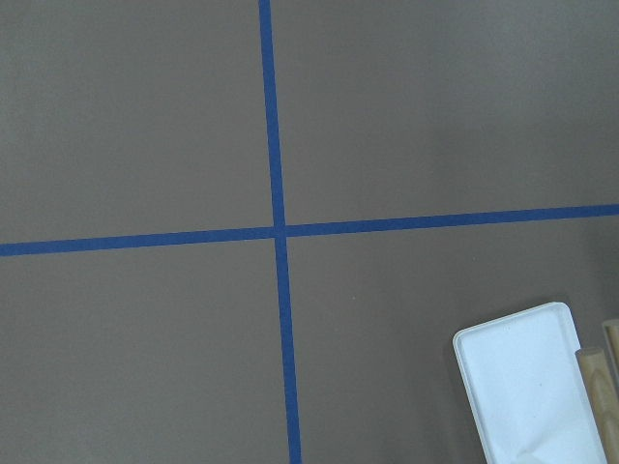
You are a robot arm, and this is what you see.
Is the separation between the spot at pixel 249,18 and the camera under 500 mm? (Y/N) Y
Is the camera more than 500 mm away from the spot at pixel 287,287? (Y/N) N
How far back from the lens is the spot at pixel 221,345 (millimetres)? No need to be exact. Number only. 376
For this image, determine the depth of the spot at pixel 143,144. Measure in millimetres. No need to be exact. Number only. 382
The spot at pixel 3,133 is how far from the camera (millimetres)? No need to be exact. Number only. 375
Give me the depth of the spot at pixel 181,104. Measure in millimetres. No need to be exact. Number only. 386
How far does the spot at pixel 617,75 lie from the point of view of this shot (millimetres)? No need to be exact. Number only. 413
